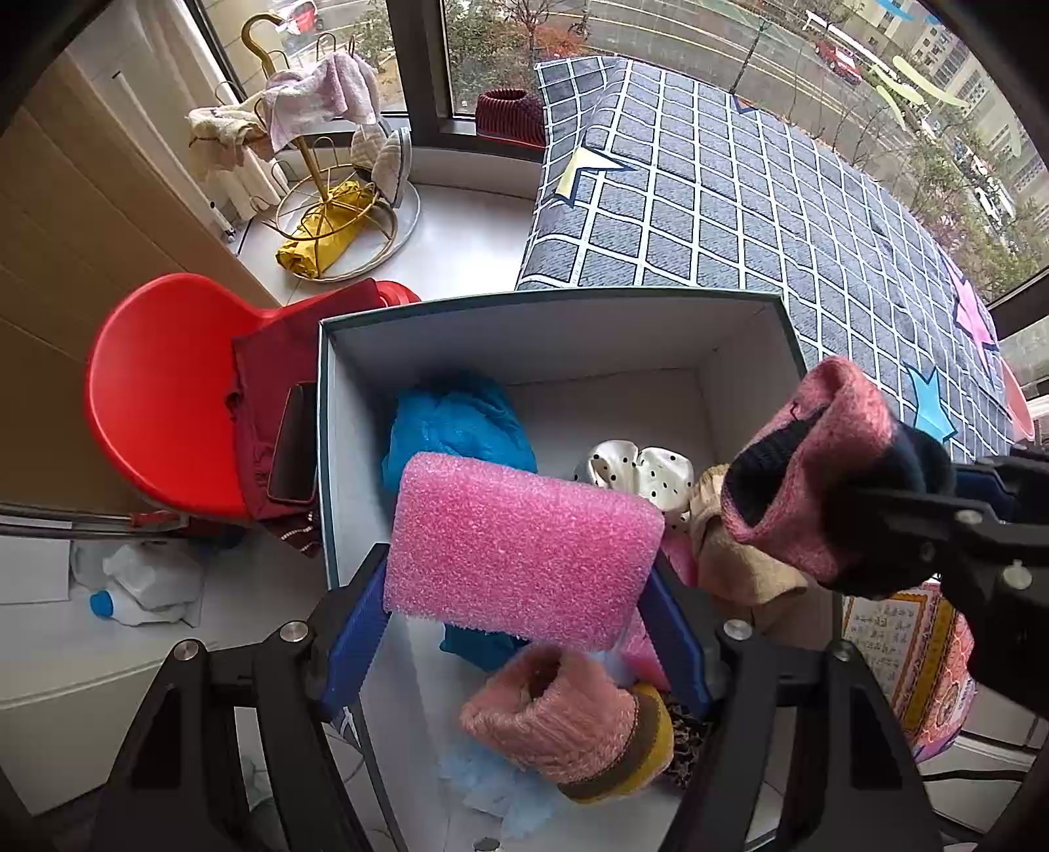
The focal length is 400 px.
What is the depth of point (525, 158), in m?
0.761
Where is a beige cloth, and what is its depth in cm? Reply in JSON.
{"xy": [741, 570], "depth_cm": 14.7}
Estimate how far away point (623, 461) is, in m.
0.179
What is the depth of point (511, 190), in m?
0.882
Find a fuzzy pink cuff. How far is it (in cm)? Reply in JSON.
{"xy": [570, 714], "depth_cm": 12.1}
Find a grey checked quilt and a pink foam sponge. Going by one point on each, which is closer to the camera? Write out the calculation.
Grey checked quilt: at (753, 210), depth ~ 27.6 cm
Pink foam sponge: at (517, 544), depth ~ 9.6 cm
Comparison: 9.6 < 27.6
Answer: pink foam sponge
